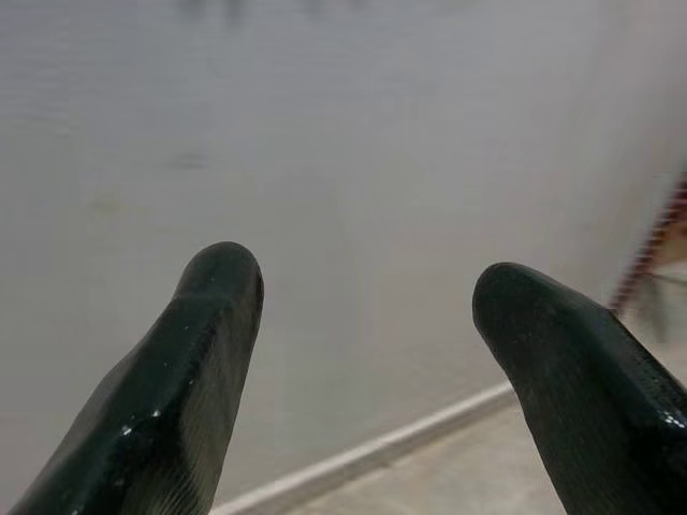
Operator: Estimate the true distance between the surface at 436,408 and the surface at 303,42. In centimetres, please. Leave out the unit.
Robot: 68
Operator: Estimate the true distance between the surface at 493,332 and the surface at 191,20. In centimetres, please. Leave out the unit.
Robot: 31
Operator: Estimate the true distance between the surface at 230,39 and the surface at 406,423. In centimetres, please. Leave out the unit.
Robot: 70
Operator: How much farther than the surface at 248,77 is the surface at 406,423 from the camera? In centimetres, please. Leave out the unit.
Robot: 46
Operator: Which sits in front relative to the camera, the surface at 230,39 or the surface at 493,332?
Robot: surface at 493,332
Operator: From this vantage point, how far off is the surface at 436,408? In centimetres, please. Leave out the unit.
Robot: 81
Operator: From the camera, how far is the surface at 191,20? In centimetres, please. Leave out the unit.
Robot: 30
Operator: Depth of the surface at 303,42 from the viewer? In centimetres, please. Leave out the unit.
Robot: 34
